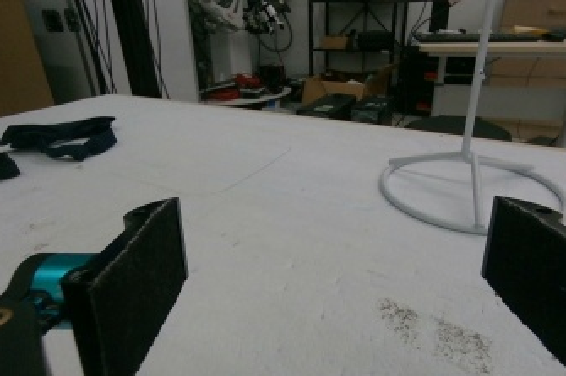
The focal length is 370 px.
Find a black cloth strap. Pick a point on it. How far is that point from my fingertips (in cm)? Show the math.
Where the fingertips would meet: at (325, 222), depth: about 11.2 cm
Black cloth strap: at (43, 139), depth: about 39.4 cm
Ahead = object depth - fingertip depth = 39.4 - 11.2 = 28.2 cm
Right of the fingertips: about -28.2 cm
Down from the fingertips: about -7.4 cm
Total distance = sqrt(ahead^2 + right^2 + down^2) = sqrt(28.2^2 + (-28.2)^2 + (-7.4)^2) = 40.6 cm
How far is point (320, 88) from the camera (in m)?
2.689
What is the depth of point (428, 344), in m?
0.162
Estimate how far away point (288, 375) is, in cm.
15.1
